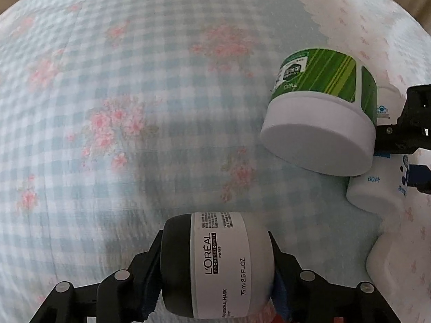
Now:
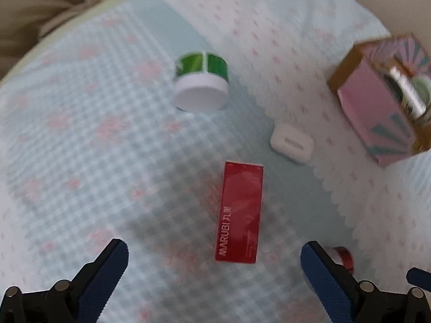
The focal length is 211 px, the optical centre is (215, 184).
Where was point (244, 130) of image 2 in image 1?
[348, 232]
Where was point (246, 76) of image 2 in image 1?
hidden
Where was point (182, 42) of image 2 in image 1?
[293, 27]
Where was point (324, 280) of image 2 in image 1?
on the gripper
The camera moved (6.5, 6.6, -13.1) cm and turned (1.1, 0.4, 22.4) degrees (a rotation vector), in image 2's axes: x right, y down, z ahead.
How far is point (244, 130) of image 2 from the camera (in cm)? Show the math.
Match in image 1: (348, 232)
Lens distortion: too large to triangulate
Depth by eye ≈ 26.0 cm
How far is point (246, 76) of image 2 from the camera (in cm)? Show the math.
Match in image 1: hidden, so can't triangulate
Depth by eye ≈ 27.4 cm
